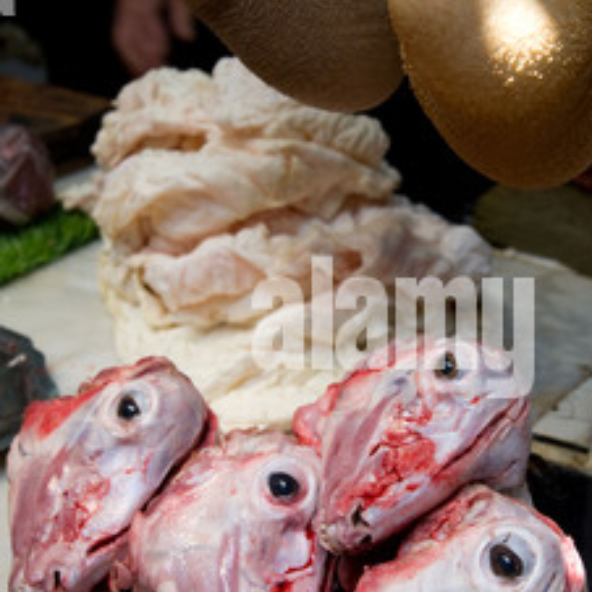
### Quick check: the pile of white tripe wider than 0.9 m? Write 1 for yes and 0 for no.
0

